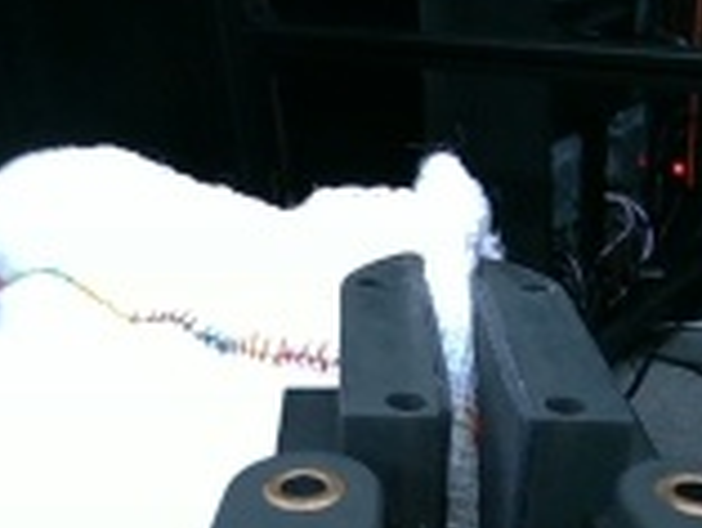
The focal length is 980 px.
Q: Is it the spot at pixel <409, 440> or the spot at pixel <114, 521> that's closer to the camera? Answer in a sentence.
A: I'd say the spot at pixel <409, 440>.
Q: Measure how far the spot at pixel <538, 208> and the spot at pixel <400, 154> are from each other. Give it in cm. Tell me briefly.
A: Close to 27 cm.
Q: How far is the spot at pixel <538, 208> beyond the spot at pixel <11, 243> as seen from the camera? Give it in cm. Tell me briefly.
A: By about 137 cm.
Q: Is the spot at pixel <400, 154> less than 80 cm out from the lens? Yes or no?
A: No.
